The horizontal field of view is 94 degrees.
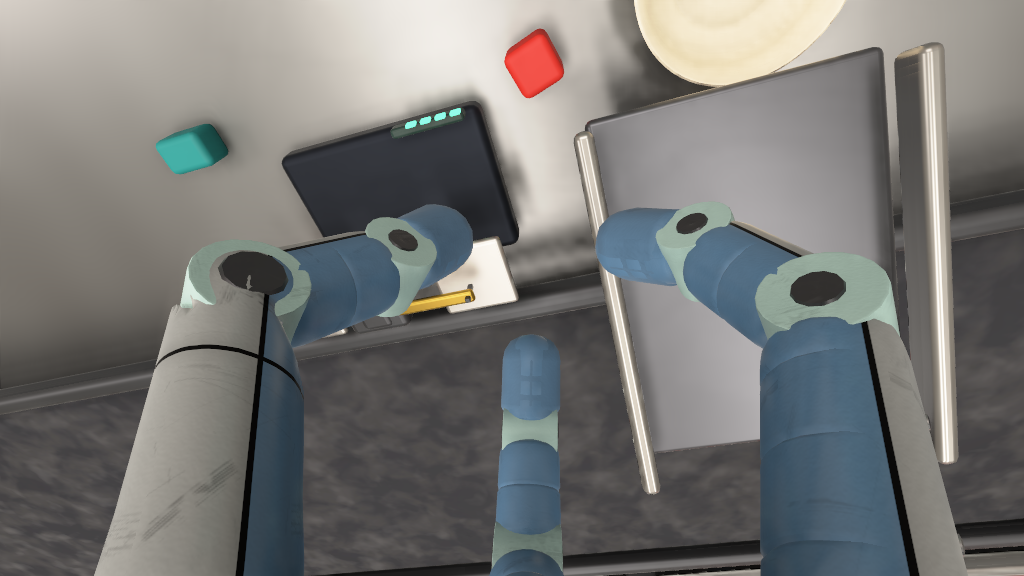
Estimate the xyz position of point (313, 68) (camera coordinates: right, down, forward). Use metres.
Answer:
(-0.159, -0.175, 0.381)

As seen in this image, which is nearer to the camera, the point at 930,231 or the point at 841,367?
the point at 841,367

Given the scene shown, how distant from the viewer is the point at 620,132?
0.296m

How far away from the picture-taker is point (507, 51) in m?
0.357

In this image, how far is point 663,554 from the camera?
71.1 cm

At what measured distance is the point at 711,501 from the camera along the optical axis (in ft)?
2.066

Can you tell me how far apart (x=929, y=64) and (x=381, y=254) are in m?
0.291

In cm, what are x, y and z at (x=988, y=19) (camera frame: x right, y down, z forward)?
(33.9, -19.1, 34.0)

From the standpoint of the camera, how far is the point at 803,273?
7.6 centimetres

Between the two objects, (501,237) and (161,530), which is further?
(501,237)

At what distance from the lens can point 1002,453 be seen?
544 millimetres

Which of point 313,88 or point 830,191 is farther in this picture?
point 313,88

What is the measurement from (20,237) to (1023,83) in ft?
2.990

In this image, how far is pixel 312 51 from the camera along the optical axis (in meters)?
0.374

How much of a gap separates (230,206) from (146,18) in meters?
0.159

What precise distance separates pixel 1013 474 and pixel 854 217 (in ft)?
1.783

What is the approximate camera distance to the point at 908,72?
0.247 metres

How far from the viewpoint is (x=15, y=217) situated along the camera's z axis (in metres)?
0.478

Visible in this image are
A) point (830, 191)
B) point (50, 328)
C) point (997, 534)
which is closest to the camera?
point (830, 191)

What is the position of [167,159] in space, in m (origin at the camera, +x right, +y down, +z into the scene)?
(-0.288, -0.107, 0.399)

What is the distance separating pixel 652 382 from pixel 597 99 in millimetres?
226

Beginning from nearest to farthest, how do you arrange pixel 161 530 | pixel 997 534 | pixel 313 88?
pixel 161 530 → pixel 313 88 → pixel 997 534

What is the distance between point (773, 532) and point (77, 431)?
2.681 feet
